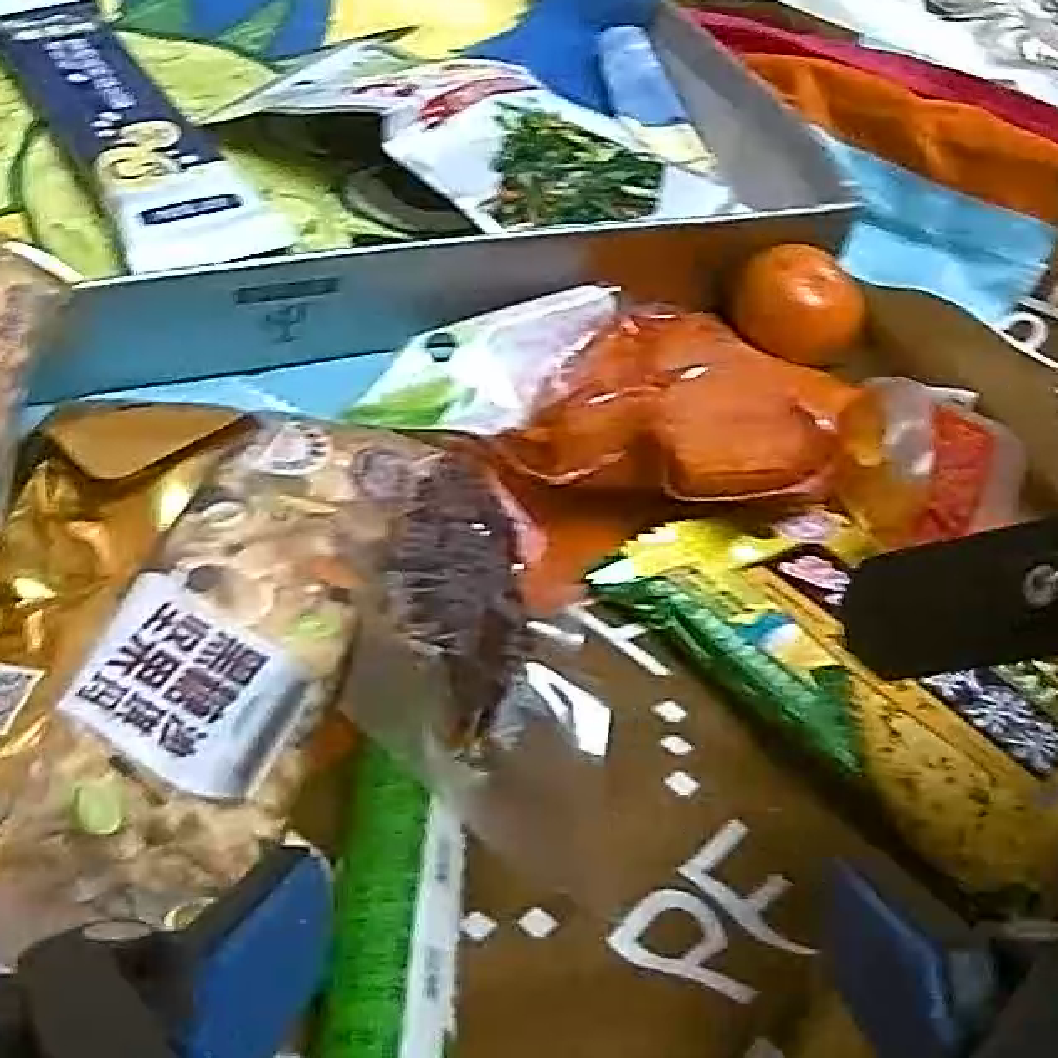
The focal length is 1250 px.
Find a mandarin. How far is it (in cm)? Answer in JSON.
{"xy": [796, 300], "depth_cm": 31.2}
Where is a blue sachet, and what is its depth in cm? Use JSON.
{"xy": [118, 133], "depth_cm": 32.2}
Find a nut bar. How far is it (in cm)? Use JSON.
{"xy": [184, 702], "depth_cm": 16.6}
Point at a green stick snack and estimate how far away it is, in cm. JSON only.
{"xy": [385, 970], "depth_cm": 15.4}
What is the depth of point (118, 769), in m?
0.154
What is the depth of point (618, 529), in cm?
25.8
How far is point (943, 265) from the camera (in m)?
0.374
